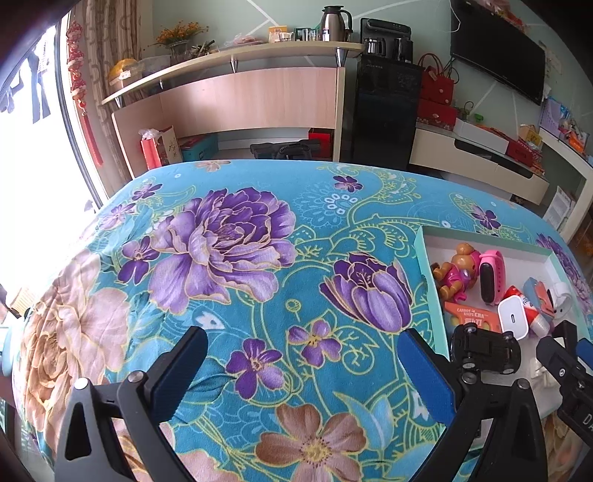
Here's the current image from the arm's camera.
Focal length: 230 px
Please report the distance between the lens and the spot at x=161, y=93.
1019 millimetres
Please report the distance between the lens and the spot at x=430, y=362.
74 millimetres
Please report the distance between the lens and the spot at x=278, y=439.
122 millimetres
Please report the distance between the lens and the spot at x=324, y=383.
152 millimetres
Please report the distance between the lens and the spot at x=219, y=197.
315 millimetres
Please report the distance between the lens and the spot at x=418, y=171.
1235 millimetres
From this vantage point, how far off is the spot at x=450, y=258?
231 millimetres
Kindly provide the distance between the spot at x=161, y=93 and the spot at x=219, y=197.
1519 millimetres
